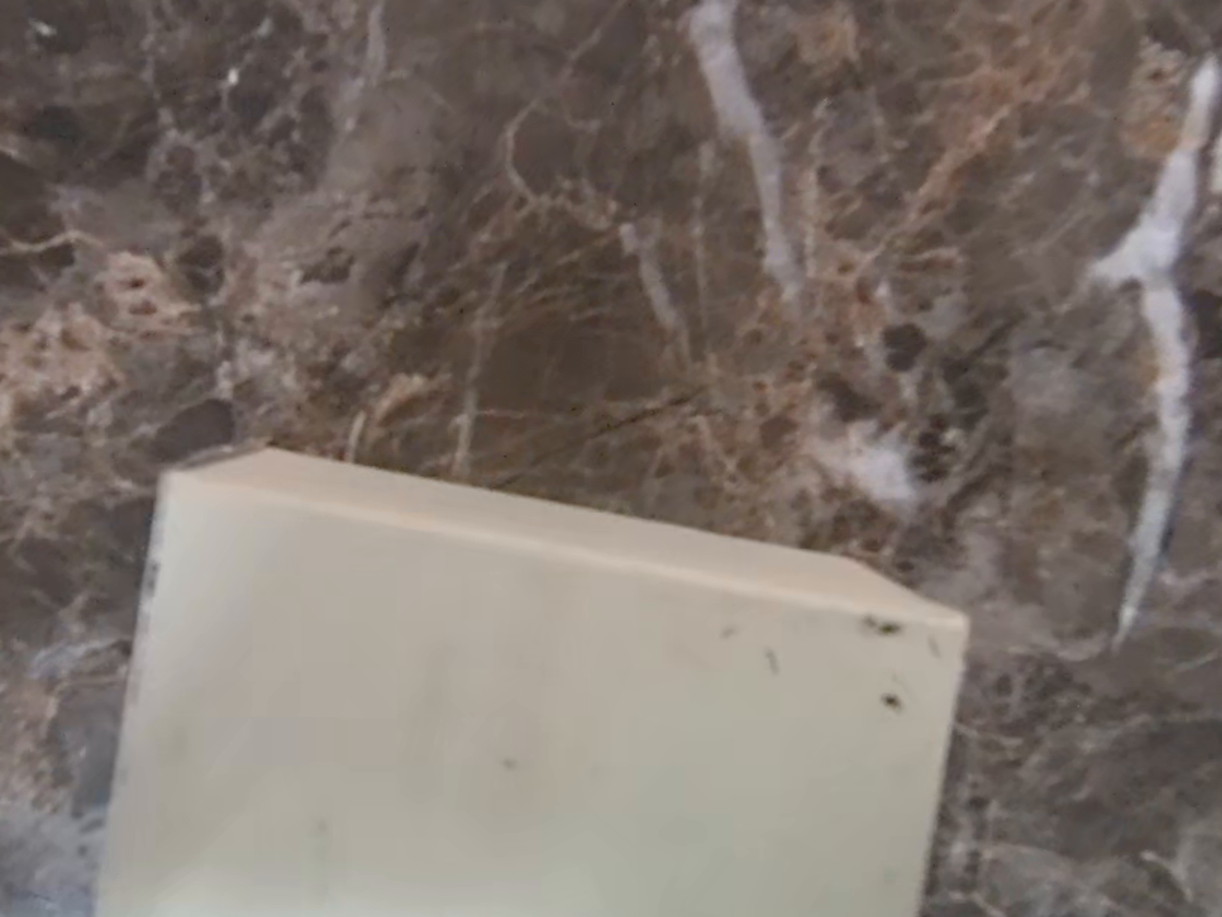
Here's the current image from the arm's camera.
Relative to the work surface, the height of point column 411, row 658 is four centimetres.
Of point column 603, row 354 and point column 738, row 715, point column 603, row 354 is lower.
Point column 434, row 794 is four centimetres above the work surface.
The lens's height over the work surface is thirteen centimetres.
